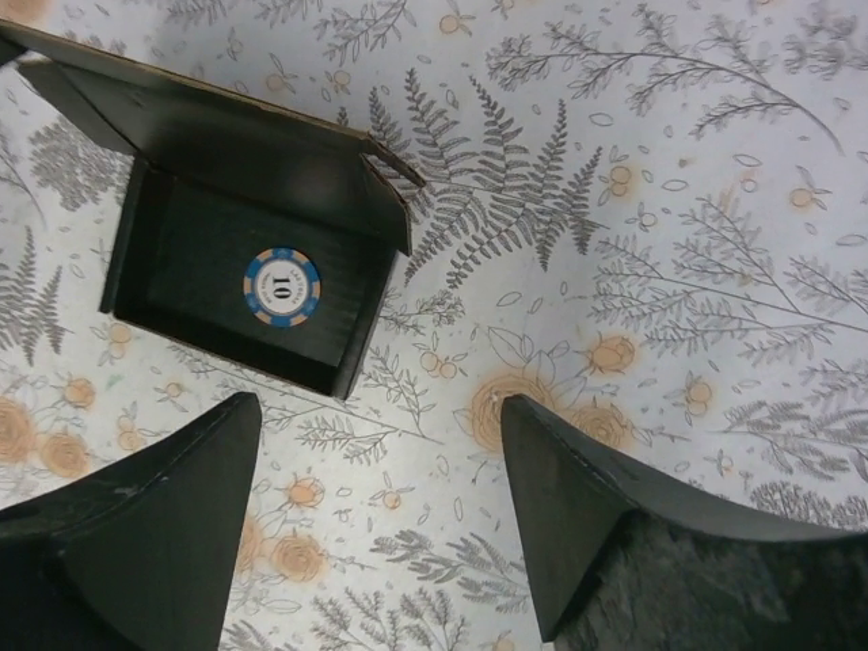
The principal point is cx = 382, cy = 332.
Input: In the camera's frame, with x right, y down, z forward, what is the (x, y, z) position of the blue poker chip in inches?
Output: (-2.0, -1.0, 11.6)
